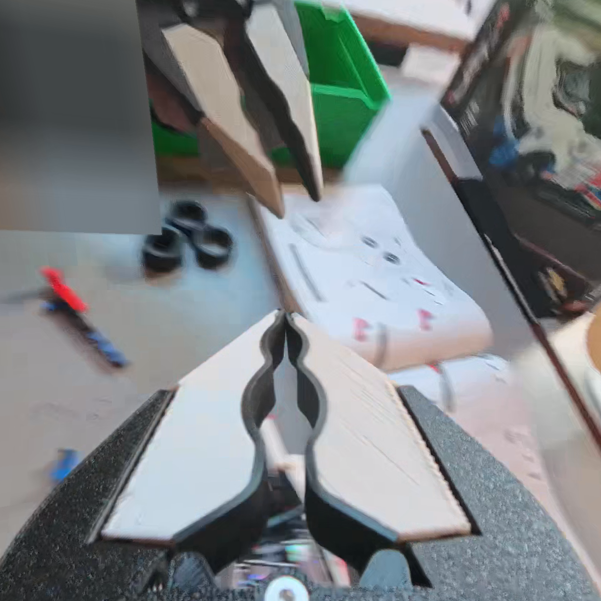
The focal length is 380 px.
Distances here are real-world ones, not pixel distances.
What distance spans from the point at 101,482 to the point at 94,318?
0.981ft

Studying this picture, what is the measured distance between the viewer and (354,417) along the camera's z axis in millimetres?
85

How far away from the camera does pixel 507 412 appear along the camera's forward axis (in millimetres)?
358

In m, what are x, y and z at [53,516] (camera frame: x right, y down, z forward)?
(-0.042, 0.037, 0.060)

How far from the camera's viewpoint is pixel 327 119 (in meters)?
0.475

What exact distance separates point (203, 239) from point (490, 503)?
376 millimetres

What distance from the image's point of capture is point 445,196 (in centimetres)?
58.6

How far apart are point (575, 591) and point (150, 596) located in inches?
2.41

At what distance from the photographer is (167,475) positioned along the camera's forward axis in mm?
68

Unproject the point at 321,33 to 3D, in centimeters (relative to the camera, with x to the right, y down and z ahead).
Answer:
(2.9, -36.3, 59.7)

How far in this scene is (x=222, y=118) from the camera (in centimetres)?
20.9

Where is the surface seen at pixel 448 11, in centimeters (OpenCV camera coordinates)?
(27.6, -52.7, 81.3)

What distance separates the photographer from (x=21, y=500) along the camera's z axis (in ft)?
0.778

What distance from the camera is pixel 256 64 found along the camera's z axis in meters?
0.227

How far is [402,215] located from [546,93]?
240 millimetres

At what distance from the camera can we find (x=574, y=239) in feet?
1.600

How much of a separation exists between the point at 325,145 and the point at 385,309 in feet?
0.798
